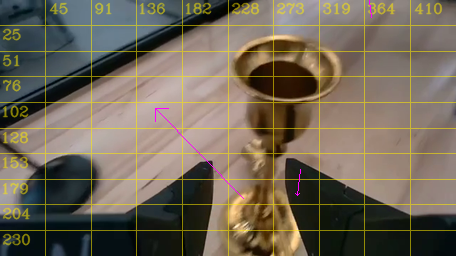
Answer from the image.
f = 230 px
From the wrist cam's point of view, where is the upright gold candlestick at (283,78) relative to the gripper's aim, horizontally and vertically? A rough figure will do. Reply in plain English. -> Go 1 cm to the right and 4 cm up.
